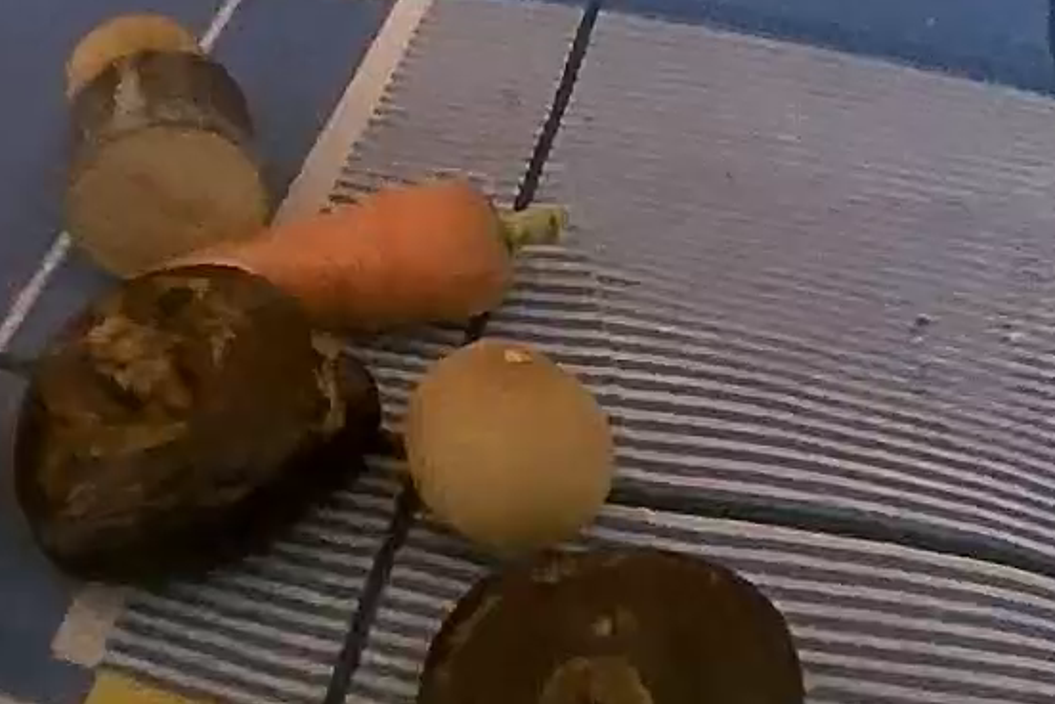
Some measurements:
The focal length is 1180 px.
### Suppose I flip the picture like a mirror. Where does the carrot seen at (394, 259) land relative to the dark brown round fruit seen at (616, 699): left or right?
right

### If this photo were flipped vertically, top to bottom, would the dark brown round fruit seen at (616, 699) be on the left or right side of the carrot seen at (394, 259)?
right

